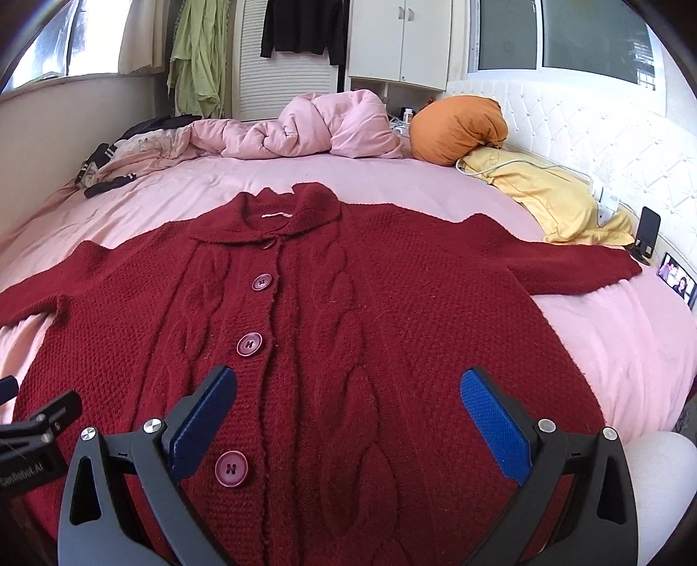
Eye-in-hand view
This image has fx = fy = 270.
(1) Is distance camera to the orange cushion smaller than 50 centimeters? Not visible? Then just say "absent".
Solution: no
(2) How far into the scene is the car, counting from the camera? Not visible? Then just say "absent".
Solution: absent
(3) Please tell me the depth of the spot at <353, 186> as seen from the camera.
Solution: 53.9 centimeters
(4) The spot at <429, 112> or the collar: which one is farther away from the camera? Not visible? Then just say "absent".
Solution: the spot at <429, 112>
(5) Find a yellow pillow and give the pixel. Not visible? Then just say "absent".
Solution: <557, 196>
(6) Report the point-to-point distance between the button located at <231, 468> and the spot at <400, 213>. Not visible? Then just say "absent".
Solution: 36.4 centimeters
